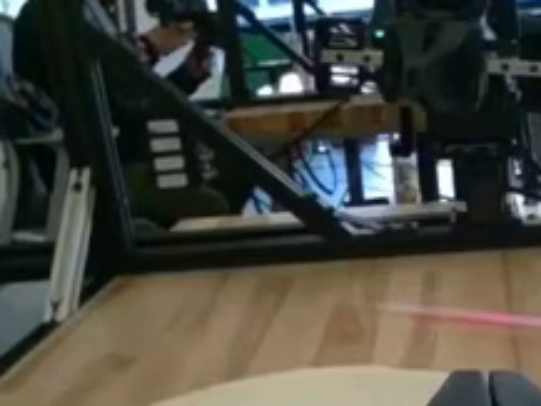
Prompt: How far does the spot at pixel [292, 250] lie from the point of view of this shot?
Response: 785 millimetres.

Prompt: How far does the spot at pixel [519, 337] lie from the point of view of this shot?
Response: 545 millimetres.

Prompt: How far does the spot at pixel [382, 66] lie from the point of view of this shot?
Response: 589 millimetres.

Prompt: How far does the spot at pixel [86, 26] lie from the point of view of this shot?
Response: 771 millimetres.

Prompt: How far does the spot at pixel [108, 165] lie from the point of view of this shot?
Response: 801 millimetres.

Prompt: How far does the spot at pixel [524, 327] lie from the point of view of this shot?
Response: 557 millimetres.

